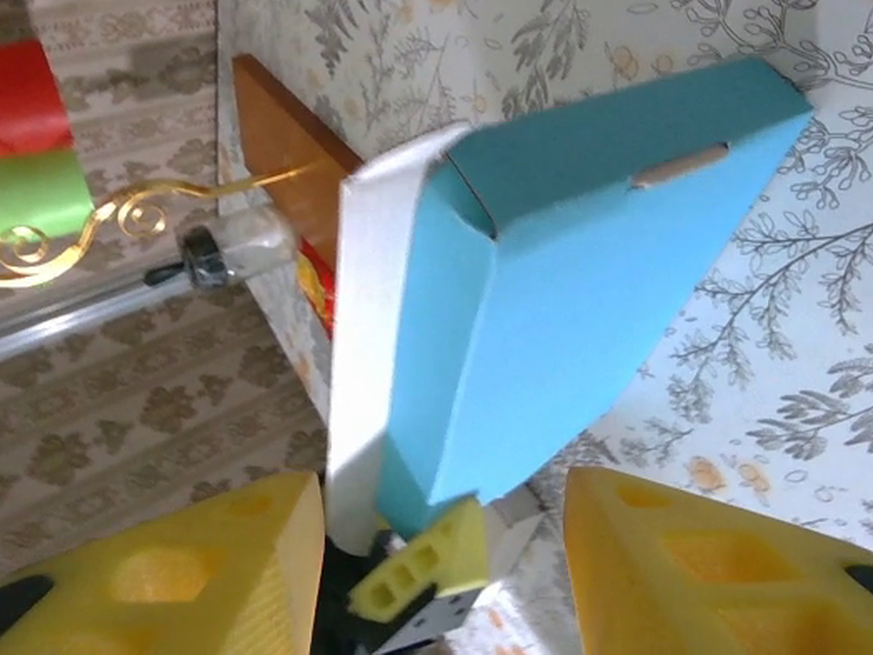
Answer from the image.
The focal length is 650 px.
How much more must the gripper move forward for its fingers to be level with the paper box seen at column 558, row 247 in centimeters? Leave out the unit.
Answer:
8.2
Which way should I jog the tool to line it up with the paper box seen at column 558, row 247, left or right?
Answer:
right
